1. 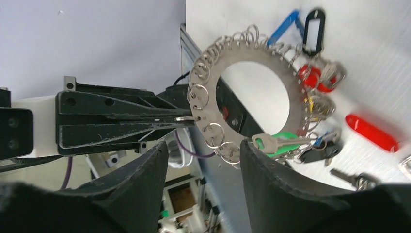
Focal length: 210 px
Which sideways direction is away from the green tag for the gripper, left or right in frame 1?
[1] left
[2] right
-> 1
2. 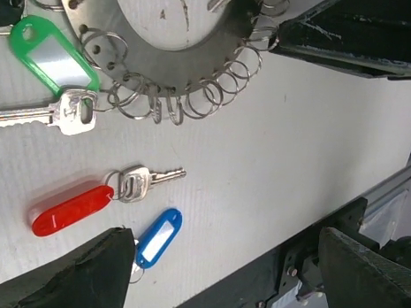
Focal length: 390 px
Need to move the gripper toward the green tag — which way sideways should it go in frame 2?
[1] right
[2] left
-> 2
